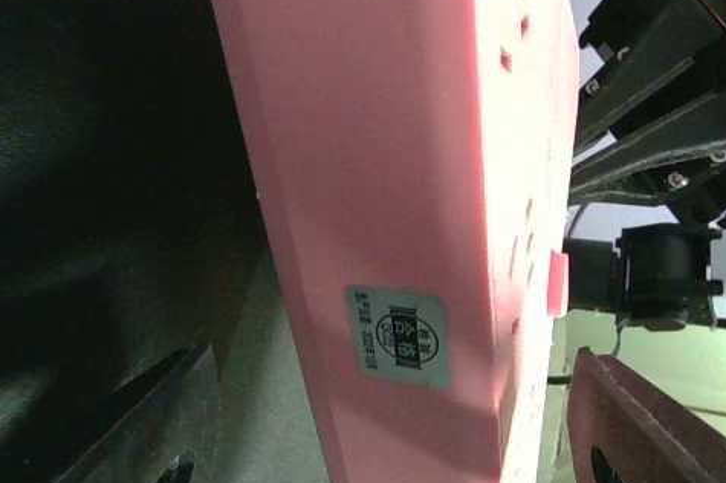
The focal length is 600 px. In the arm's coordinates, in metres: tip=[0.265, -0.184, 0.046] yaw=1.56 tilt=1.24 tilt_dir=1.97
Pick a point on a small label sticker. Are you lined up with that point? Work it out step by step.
Small label sticker: pixel (398, 326)
Going straight down, the gripper lands at: (394, 386)
Offset right in the picture ≈ -0.014 m
Offset up in the picture ≈ 0.015 m
Picture right, in the arm's axes = (cos(yaw), sin(yaw)) = (cos(1.56), sin(1.56)) = (0.011, 1.000)
Picture up, in the arm's axes = (-sin(yaw), cos(yaw)) = (-1.000, 0.011)
Move = offset right × picture right + offset up × picture up = -0.014 × (0.011, 1.000) + 0.015 × (-1.000, 0.011) = (-0.015, -0.014) m
Target = tip + move = (0.265, -0.184) + (-0.015, -0.014) = (0.250, -0.198) m
Distance to move = √((-0.015)² + (-0.014)²) = 0.021 m
Lined up (within 0.02 m)? 0.021 ≥ 0.02, so no
